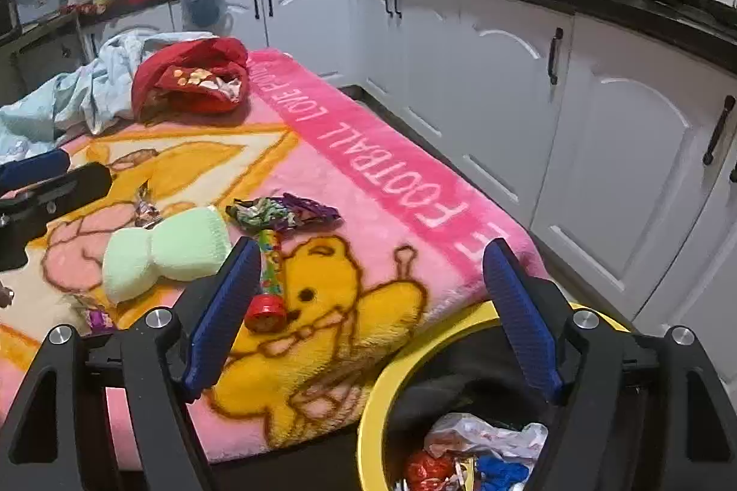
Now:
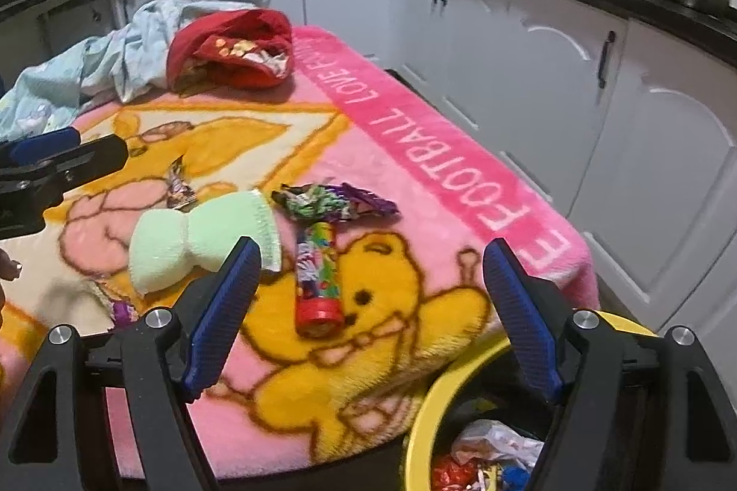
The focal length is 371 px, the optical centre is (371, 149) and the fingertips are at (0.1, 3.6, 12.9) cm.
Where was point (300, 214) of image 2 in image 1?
[248, 224]
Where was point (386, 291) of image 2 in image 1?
[328, 288]
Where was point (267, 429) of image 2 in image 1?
[224, 415]
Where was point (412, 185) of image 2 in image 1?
[355, 192]
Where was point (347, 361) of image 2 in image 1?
[291, 351]
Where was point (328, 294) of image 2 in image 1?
[271, 291]
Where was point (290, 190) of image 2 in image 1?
[241, 204]
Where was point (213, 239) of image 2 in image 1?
[174, 251]
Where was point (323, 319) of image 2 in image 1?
[267, 313]
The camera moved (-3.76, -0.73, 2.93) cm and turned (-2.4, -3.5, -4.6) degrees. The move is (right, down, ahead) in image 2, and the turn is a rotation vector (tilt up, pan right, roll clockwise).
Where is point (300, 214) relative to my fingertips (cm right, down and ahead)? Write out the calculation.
Same point in image 1: (248, 224)
Lens distortion: too large to triangulate
Estimated depth: about 29.4 cm
Right of the camera: about -5.8 cm
Down from the camera: about 5.3 cm
From the fingertips = (right, down, depth) - fingertips = (-5.8, 5.3, 29.4) - (0.1, 3.6, 12.9) = (-5.9, 1.7, 16.5) cm
Between the fingers? no
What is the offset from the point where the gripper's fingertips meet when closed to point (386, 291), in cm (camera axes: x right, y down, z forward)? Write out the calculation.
Same point in image 1: (328, 288)
Lens distortion: too large to triangulate
Estimated depth: about 26.2 cm
Right of the camera: about 1.1 cm
Down from the camera: about 10.6 cm
From the fingertips = (right, down, depth) - fingertips = (1.1, 10.6, 26.2) - (0.1, 3.6, 12.9) = (1.0, 7.0, 13.3) cm
Between the fingers? no
